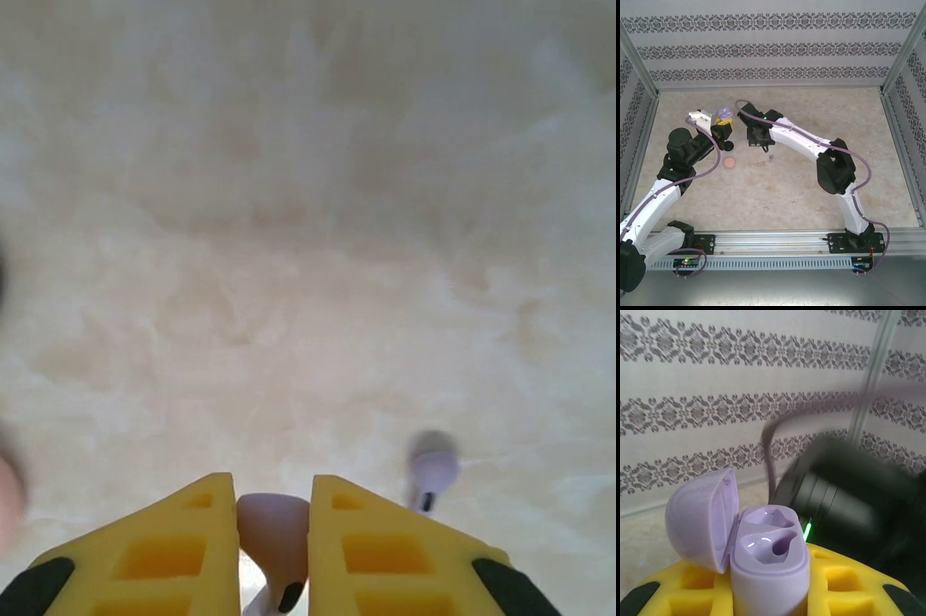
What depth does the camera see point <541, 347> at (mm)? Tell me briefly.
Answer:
It's roughly 181mm from the lens.
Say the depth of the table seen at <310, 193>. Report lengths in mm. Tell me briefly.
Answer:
The camera is 181mm from the table seen at <310, 193>.
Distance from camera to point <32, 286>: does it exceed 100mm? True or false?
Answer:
true
